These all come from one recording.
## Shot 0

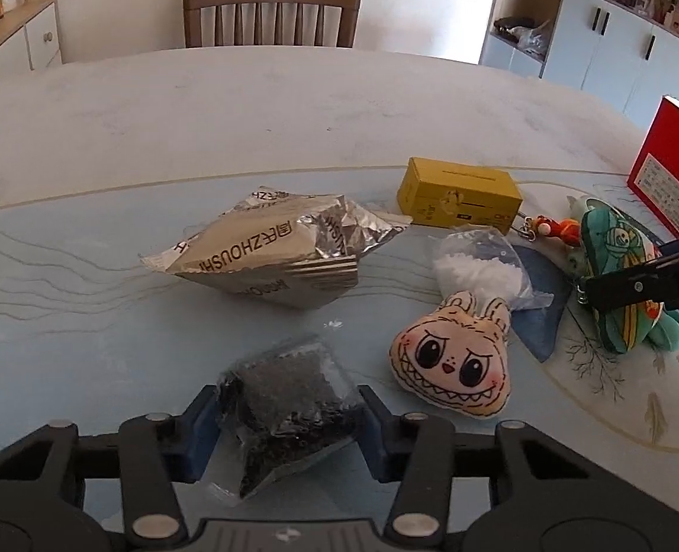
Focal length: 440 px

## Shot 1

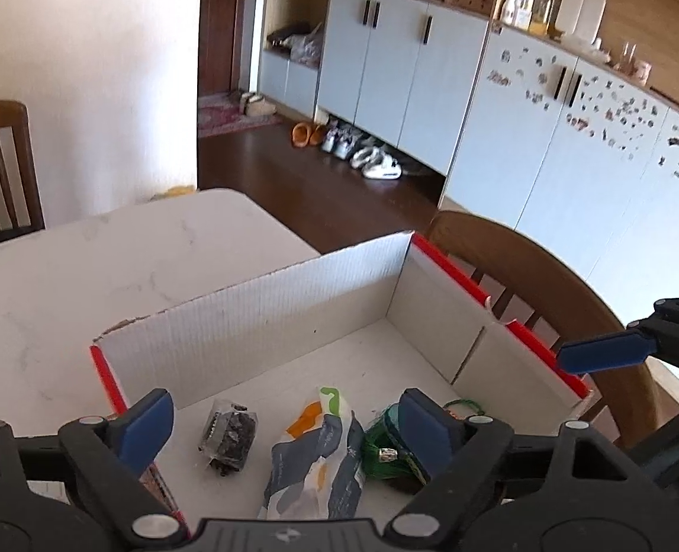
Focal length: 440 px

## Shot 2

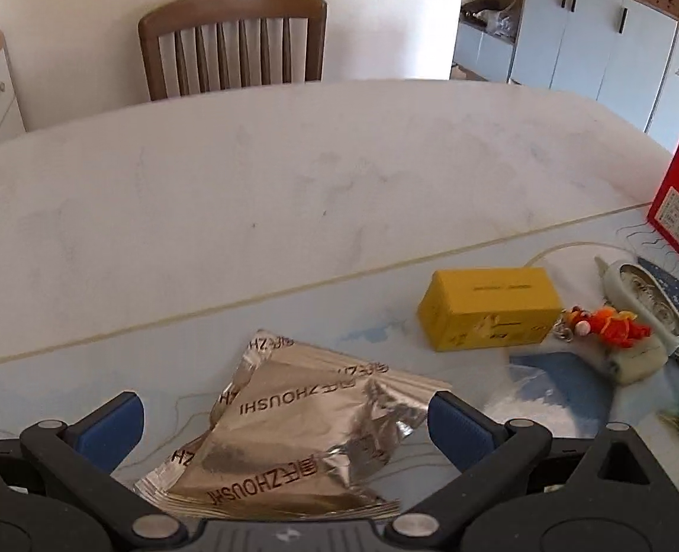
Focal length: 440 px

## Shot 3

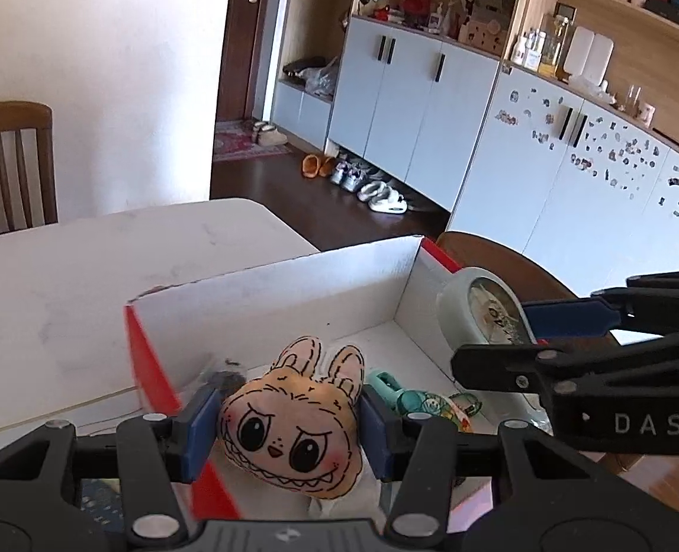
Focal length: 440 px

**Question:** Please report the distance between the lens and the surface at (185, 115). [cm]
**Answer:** 120.9 cm.

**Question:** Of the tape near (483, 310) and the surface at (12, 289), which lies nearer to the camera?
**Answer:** The tape near (483, 310).

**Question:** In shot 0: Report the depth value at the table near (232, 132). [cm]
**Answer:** 32.2 cm.

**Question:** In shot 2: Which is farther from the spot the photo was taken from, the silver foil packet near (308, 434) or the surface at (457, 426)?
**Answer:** The silver foil packet near (308, 434).

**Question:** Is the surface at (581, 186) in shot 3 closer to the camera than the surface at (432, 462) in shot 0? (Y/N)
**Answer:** N.

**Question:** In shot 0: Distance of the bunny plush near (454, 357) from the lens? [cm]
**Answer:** 16.7 cm.

